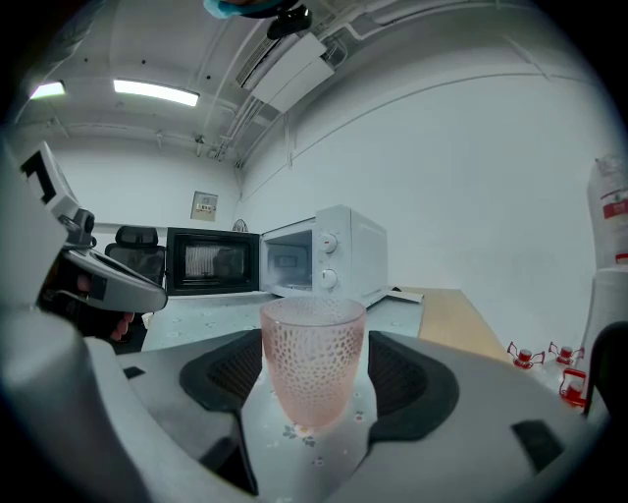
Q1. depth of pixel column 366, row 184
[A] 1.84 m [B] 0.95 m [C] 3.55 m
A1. [B] 0.95 m

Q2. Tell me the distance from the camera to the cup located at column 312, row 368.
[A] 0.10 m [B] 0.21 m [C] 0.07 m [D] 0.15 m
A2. [C] 0.07 m

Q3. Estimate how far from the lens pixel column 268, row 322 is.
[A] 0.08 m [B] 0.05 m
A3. [A] 0.08 m

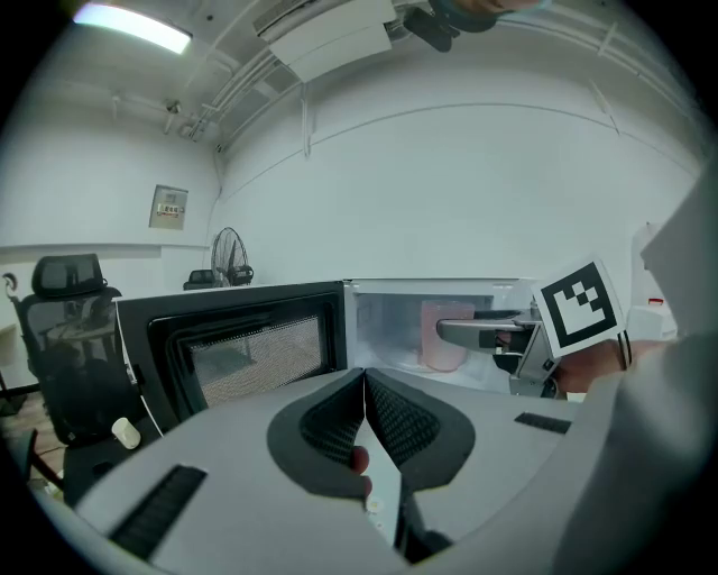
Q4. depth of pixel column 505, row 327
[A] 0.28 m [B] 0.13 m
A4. [B] 0.13 m

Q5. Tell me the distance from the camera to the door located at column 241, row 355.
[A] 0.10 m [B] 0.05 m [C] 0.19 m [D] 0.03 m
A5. [C] 0.19 m

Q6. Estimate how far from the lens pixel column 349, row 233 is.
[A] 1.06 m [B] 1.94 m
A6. [A] 1.06 m

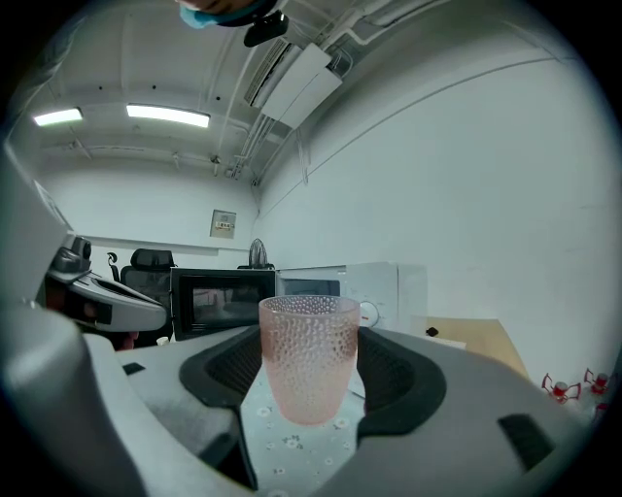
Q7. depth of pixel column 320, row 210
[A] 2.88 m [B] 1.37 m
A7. [B] 1.37 m

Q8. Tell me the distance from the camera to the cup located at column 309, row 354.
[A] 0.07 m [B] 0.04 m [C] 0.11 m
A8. [A] 0.07 m

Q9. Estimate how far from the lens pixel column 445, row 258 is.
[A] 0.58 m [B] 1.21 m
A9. [A] 0.58 m

